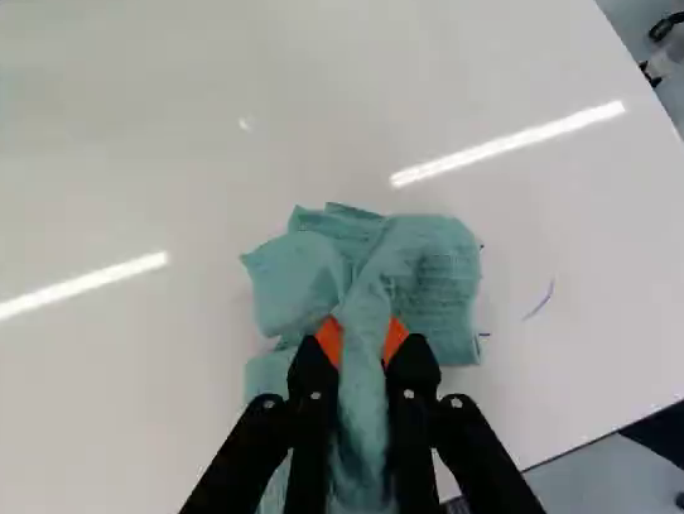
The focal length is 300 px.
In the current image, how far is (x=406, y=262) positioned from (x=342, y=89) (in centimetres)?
20.5

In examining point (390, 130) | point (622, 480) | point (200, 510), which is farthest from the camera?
point (622, 480)

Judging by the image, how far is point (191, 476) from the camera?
0.210 m

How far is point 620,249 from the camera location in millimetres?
229

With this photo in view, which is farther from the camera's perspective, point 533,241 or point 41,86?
point 41,86

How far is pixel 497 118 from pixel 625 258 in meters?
0.156

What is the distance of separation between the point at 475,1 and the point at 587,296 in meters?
0.291

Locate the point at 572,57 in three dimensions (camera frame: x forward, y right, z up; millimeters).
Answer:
(271, 212, 183)

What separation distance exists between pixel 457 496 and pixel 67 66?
0.499m

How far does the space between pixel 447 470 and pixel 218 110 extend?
1.129 feet

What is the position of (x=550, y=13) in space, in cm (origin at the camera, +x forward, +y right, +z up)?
(28.4, 19.9, 23.3)

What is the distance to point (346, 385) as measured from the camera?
4.29 inches

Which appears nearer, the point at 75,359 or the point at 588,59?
the point at 75,359

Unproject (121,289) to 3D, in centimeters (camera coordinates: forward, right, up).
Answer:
(24.8, -17.5, -2.7)

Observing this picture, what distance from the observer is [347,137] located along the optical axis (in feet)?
0.882

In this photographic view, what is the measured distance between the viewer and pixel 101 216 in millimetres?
265

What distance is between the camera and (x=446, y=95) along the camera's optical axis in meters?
0.272

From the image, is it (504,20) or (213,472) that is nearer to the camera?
(213,472)

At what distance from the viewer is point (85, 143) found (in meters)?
0.283

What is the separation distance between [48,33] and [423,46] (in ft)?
1.211

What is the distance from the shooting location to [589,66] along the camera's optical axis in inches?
10.56

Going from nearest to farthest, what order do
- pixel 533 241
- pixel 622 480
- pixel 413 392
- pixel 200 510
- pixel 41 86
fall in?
pixel 200 510 → pixel 413 392 → pixel 533 241 → pixel 41 86 → pixel 622 480

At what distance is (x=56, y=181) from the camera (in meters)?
0.275
